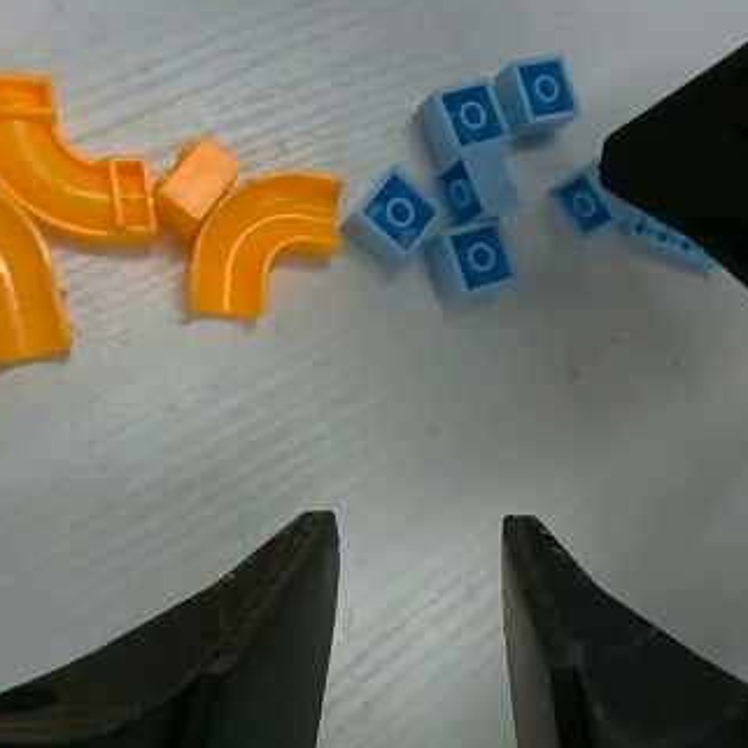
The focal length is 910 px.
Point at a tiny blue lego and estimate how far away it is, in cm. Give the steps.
Pixel: (537, 89)
Opposite edges: (525, 61), (548, 131)
Span in the image = sqrt((548 - 525)^2 + (131 - 61)^2) = 74 px
True span: about 1.9 cm
Distance = focal length * true span / span in the image = 910 * 1.9 / 74 = 23.4 cm
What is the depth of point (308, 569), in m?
0.12
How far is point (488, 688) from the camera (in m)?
0.21
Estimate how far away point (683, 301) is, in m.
0.25
